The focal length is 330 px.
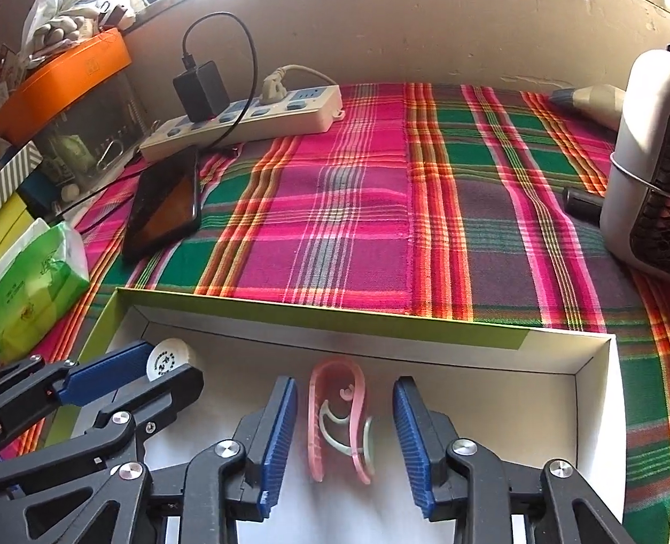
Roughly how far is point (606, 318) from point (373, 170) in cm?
18.4

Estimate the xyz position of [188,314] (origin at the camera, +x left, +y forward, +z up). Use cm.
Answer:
(7.5, 15.6, -2.1)

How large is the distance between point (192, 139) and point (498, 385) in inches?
14.57

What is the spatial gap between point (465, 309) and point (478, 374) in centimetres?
3.6

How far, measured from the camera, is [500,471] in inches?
2.42

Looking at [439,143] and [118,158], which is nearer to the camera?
[439,143]

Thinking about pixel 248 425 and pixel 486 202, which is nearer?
pixel 248 425

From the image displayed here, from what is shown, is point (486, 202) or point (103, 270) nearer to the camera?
point (486, 202)

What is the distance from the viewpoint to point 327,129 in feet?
0.980

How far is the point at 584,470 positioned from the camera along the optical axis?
81 mm

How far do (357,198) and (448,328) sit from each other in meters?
0.128

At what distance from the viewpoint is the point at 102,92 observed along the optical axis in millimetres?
361

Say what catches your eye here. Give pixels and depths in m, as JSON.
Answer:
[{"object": "pink clip", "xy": [339, 420], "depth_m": 0.114}]

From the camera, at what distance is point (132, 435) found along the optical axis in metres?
0.088

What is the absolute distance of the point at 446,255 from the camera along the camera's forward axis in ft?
0.569

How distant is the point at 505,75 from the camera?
339mm

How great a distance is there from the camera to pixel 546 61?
301mm

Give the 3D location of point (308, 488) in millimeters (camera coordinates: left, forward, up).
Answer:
(11, 109, -85)
